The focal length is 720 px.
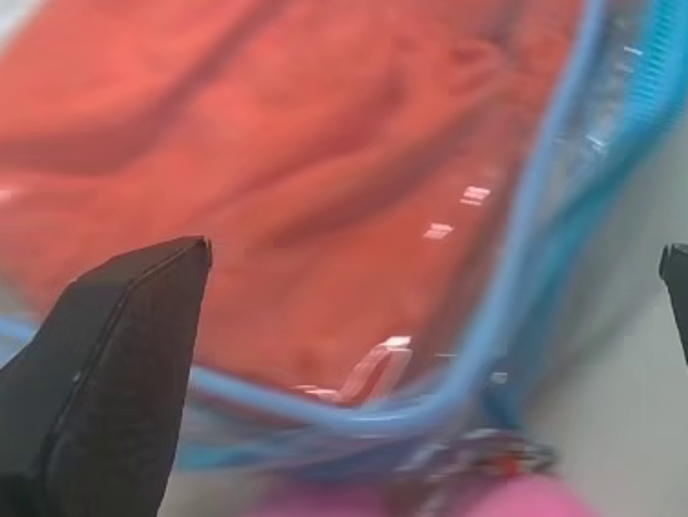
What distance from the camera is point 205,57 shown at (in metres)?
0.195

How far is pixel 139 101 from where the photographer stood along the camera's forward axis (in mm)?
189

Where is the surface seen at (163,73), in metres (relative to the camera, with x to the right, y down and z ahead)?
(-0.048, -0.049, 0.192)

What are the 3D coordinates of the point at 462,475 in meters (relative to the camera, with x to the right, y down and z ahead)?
(0.025, 0.045, 0.149)

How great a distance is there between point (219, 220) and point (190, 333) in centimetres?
7.6

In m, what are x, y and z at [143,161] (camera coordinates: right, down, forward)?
(-0.050, -0.025, 0.184)

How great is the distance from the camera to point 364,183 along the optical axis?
6.55 inches

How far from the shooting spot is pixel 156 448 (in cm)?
8.1

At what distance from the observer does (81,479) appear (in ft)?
0.210

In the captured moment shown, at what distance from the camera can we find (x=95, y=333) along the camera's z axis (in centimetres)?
7.1

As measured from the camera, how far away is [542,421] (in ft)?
0.535

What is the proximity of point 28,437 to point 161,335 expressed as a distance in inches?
0.97

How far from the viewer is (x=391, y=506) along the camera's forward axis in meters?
0.147

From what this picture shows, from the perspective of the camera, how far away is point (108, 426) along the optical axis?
6.9 centimetres
